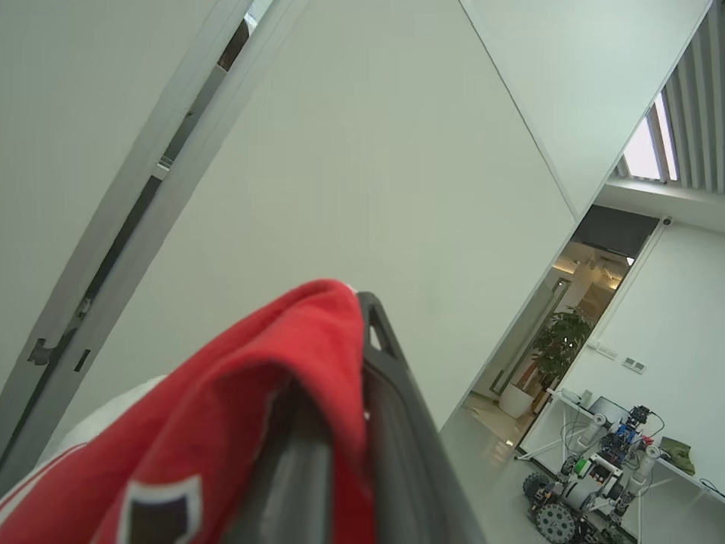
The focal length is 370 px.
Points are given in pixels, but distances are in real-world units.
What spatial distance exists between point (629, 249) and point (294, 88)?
147.01 inches

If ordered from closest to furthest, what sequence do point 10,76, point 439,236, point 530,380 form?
point 10,76 < point 439,236 < point 530,380

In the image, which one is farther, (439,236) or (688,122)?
(688,122)

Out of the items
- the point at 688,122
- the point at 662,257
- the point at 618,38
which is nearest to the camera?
the point at 618,38

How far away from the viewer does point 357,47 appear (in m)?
0.51

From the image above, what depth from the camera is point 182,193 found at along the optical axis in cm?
46.3

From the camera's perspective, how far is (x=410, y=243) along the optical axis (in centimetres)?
73.9

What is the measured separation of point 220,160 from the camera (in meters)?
0.47

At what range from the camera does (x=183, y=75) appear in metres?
0.41

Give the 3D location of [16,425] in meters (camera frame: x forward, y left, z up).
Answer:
(0.446, 0.457, -0.203)

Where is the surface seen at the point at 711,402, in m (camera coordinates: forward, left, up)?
(2.619, -2.438, -0.911)

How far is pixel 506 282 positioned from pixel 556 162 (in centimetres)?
33.3

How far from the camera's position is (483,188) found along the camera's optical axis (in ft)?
2.66

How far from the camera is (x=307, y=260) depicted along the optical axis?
613 millimetres

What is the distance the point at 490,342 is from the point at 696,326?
2742 mm

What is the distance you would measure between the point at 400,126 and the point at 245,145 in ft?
0.86

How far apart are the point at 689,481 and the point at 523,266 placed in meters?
2.73

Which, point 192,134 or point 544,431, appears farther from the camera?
point 544,431

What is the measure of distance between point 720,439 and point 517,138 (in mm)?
3040

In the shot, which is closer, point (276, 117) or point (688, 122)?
point (276, 117)

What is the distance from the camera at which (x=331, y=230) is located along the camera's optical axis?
0.62 meters

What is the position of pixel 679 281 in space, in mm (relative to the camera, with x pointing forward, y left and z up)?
(2982, -2497, -74)

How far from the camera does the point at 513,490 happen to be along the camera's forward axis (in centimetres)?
254.3
